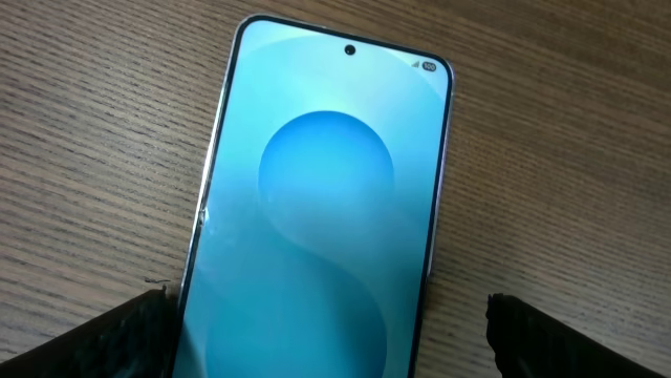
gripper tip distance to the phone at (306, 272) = 0.014 metres.
